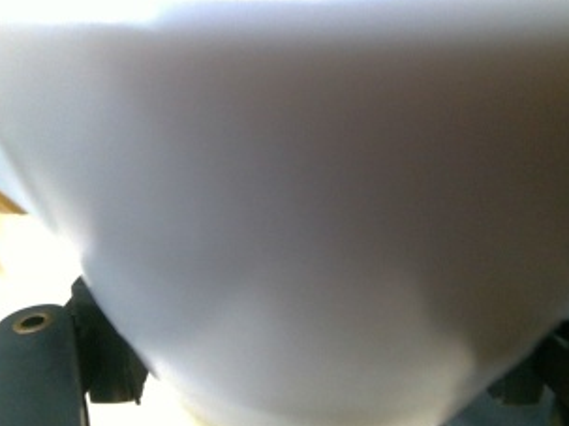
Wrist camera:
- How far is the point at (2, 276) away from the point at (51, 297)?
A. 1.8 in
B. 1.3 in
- A
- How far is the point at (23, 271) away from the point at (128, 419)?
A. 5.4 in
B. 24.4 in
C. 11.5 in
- A
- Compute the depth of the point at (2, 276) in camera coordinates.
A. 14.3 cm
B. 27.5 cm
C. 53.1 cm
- B
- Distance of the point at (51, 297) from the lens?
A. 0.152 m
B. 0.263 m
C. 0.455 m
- B
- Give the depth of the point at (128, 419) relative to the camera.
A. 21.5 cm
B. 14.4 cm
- A
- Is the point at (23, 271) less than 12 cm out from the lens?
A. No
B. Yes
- A
